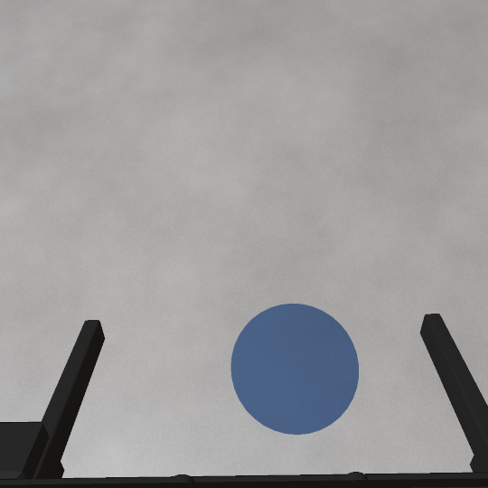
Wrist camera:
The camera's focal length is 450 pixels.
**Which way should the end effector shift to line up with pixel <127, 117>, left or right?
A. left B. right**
A

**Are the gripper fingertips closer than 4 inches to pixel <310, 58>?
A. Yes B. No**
B

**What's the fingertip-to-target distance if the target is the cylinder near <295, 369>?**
0.8 inches.

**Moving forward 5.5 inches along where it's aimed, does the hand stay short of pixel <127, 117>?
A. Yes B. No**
B

